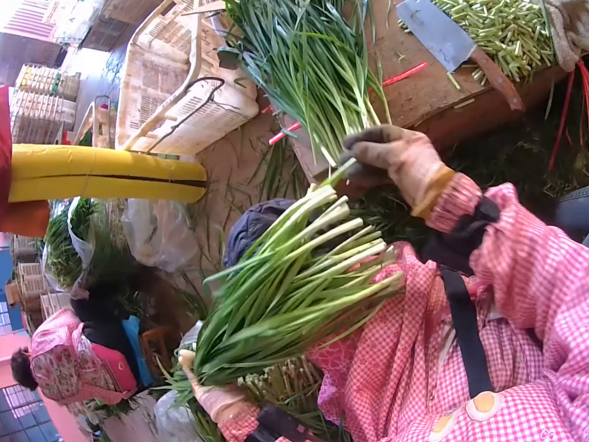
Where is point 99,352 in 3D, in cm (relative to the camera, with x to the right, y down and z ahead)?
(-79.6, 48.6, 78.8)

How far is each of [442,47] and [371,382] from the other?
0.535m

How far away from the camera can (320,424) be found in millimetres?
377

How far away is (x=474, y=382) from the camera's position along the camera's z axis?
21.4cm

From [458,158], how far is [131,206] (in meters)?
1.123

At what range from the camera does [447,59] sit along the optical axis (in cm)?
34.8

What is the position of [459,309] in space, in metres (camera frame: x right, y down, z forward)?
(0.203, 0.109, 0.283)

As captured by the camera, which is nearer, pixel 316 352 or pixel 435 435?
pixel 435 435

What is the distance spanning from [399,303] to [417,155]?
7.28 inches

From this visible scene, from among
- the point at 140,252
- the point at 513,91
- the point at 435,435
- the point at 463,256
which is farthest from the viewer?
the point at 140,252

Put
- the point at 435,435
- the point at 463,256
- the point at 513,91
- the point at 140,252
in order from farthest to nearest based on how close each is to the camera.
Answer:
the point at 140,252 → the point at 513,91 → the point at 463,256 → the point at 435,435

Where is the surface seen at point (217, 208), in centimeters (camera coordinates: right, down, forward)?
(-29.6, -5.0, 102.2)

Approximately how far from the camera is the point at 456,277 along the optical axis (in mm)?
330

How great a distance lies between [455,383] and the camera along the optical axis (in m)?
0.228

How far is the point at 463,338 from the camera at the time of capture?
253mm

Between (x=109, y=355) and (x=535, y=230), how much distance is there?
1275mm

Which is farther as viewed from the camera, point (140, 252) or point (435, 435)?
point (140, 252)

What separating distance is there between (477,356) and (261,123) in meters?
0.907

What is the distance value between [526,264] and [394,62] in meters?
0.392

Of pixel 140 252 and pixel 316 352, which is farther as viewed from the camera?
pixel 140 252

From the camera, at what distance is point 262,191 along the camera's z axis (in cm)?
91.9

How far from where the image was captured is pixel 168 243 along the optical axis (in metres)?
0.987

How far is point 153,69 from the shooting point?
97.1 cm
